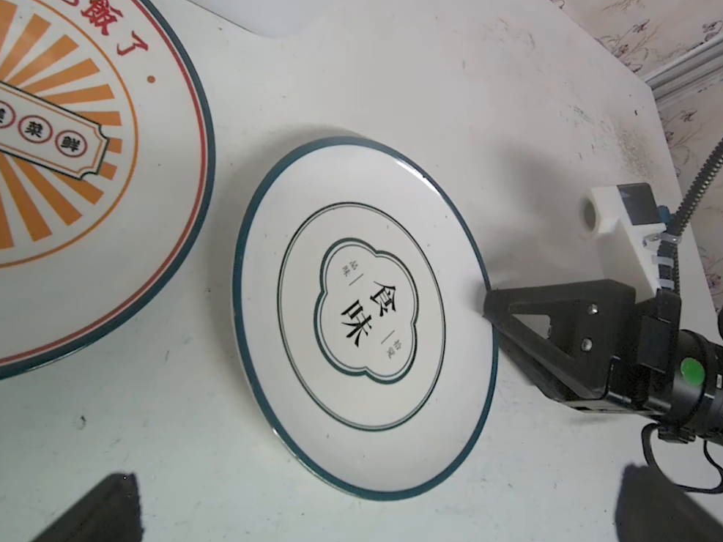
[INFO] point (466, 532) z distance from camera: 11.3 inches
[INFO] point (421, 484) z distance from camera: 10.1 inches
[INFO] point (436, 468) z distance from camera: 10.5 inches
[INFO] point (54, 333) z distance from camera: 7.0 inches
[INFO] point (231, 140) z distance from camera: 9.9 inches
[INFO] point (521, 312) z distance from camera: 12.4 inches
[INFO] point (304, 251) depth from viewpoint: 10.1 inches
